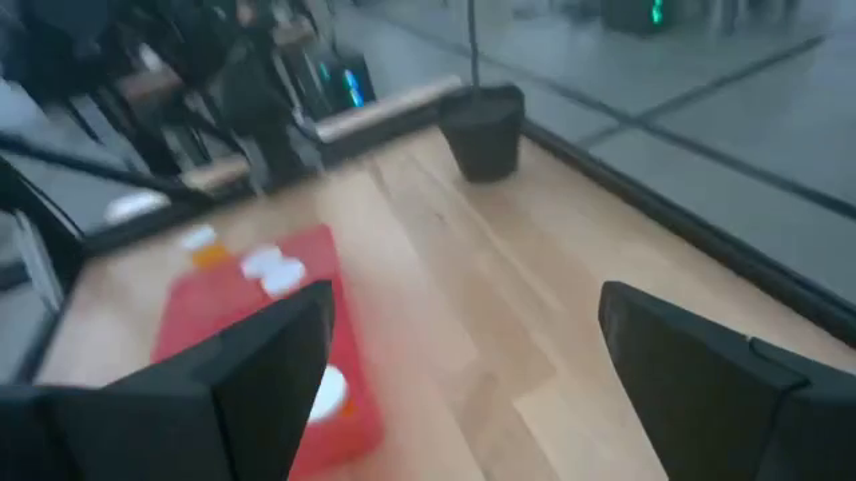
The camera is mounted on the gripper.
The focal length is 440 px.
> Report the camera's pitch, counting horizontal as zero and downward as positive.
About 38°
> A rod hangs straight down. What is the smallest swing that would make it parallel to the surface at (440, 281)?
About 90°
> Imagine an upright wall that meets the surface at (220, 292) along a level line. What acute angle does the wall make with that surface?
About 1°
